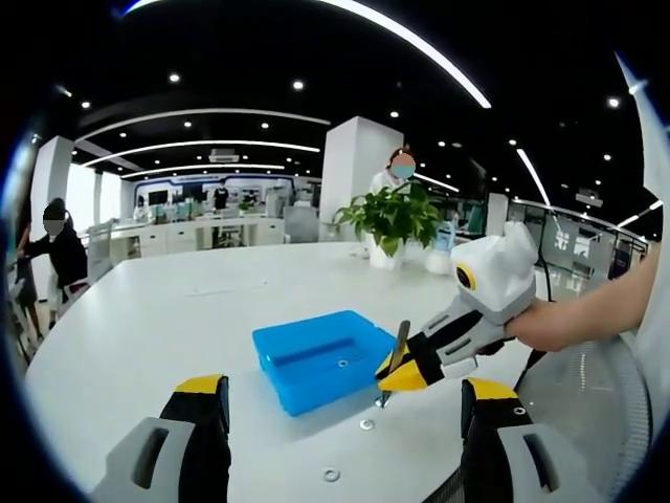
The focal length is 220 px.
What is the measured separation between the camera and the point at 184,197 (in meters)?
3.745

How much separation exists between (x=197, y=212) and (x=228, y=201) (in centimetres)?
75.9

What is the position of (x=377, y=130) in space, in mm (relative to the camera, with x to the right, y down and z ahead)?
(458, -2184, 2841)

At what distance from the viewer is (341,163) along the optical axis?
307.2cm

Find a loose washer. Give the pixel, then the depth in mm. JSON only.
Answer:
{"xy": [366, 424], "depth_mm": 202}

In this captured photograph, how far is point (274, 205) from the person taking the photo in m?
2.968

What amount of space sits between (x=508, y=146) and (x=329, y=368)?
4.306m

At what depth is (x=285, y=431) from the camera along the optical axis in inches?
7.19

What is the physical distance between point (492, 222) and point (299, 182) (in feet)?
15.673

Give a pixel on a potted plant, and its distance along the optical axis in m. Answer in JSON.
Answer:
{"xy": [393, 220], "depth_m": 0.707}

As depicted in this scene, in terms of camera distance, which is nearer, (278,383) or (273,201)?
(278,383)

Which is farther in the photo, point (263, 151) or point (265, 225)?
point (263, 151)

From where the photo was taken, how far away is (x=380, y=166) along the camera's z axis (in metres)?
3.040

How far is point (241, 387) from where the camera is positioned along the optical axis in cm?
23.1

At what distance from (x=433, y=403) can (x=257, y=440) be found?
0.213 m

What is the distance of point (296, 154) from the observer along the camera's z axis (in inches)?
173.72

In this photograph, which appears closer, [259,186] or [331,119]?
[331,119]

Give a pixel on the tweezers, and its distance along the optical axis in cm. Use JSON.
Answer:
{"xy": [397, 357], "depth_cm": 20.9}

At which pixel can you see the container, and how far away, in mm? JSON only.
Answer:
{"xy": [315, 367], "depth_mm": 289}

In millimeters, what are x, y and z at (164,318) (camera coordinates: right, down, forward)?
(-380, 93, 337)

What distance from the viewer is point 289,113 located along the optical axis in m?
2.883
